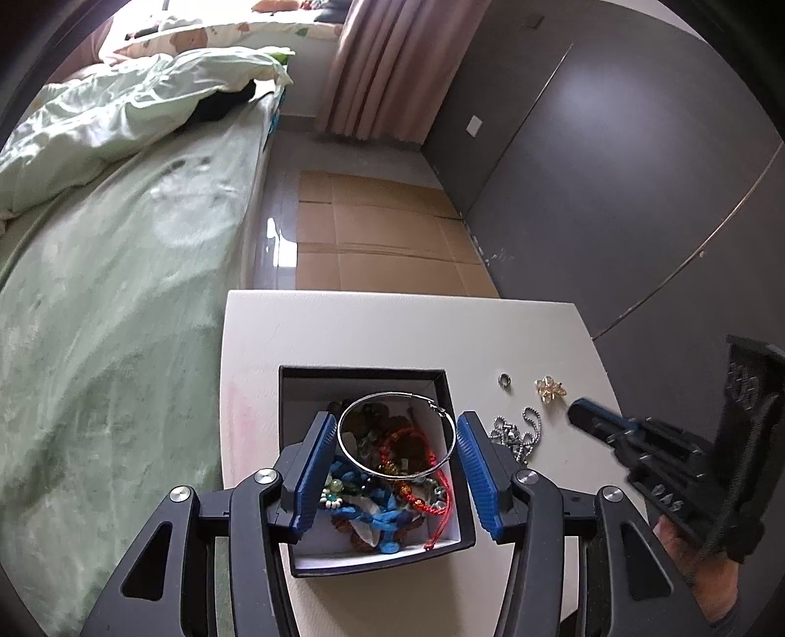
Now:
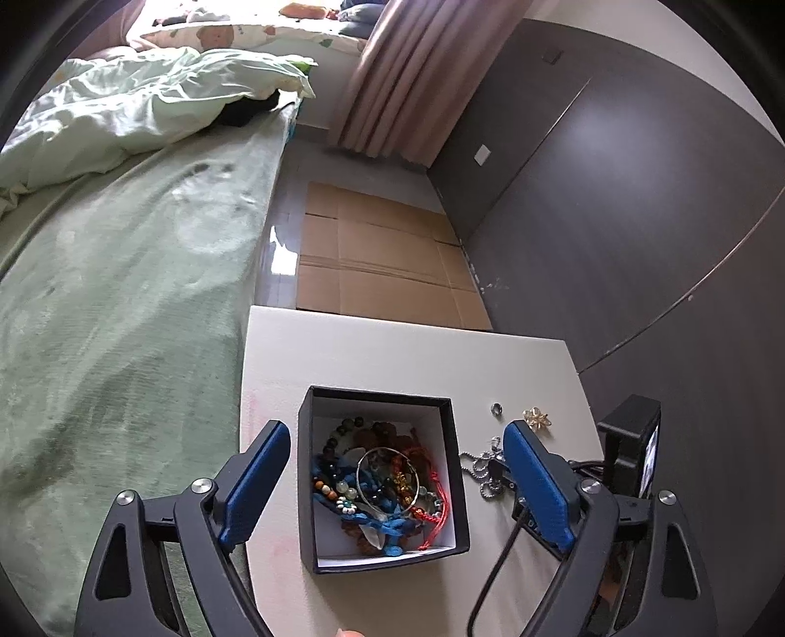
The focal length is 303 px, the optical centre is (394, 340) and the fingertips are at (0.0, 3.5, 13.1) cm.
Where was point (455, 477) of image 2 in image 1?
[454, 461]
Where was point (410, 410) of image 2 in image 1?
[403, 387]
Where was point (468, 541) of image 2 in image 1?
[473, 534]
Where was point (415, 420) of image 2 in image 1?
[412, 398]
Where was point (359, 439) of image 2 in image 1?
[347, 423]
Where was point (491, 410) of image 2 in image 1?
[498, 382]
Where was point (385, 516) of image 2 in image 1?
[378, 509]
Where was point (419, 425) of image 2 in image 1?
[417, 403]
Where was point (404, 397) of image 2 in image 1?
[390, 371]
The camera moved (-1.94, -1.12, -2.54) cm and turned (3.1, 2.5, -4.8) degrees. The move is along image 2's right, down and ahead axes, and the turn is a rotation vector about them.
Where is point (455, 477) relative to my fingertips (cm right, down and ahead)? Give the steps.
Same point in image 1: (454, 461)
Lens distortion: too large to triangulate
Depth by eye ≈ 19.3 cm
Right of the camera ≈ 4.2 cm
Down from the camera ≈ 9.5 cm
From the fingertips = (right, down, depth) − fingertips = (4.2, 9.5, 19.3) − (0.0, 3.5, 13.1) = (4.2, 6.0, 6.2) cm
Between the fingers? no
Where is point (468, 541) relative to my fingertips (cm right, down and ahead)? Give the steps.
Same point in image 1: (473, 534)
Lens distortion: too large to triangulate
Depth by eye ≈ 16.7 cm
Right of the camera ≈ 5.0 cm
Down from the camera ≈ 13.5 cm
From the fingertips = (right, down, depth) − fingertips = (5.0, 13.5, 16.7) − (0.0, 3.5, 13.1) = (5.0, 10.0, 3.6) cm
Between the fingers? no
